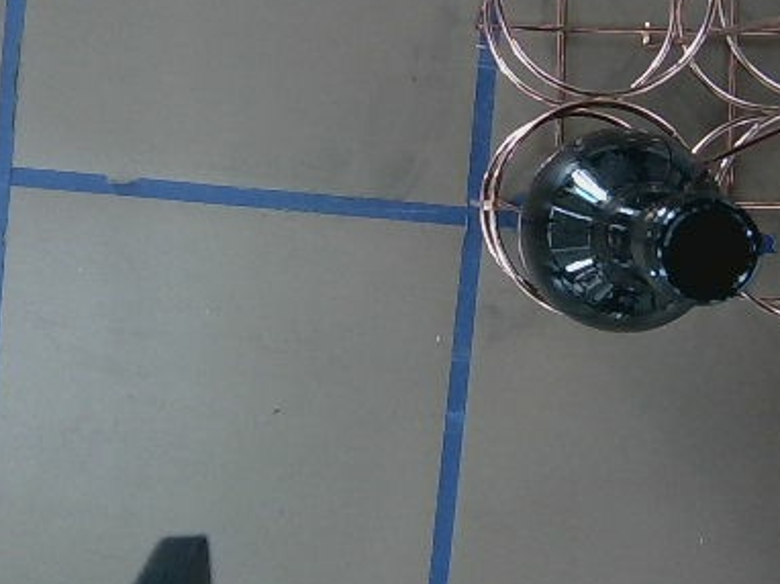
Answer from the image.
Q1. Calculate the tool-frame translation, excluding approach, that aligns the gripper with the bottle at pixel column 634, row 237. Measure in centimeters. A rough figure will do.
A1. It's 5 cm right and 4 cm up.

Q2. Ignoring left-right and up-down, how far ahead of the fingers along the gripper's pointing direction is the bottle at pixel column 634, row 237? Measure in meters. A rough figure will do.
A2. Estimated 0.11 m.

